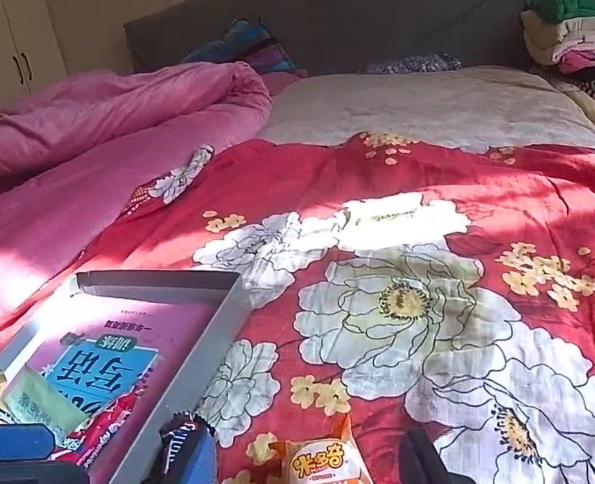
ok so pixel (340, 197) and pixel (130, 71), which one is further away from the camera in this shot -> Looks like pixel (130, 71).
Say the depth of the pink quilt seen at (75, 139). Roughly is fine. Write "unknown" for anything that's not in the picture. -> The camera is 777 mm from the pink quilt seen at (75, 139).
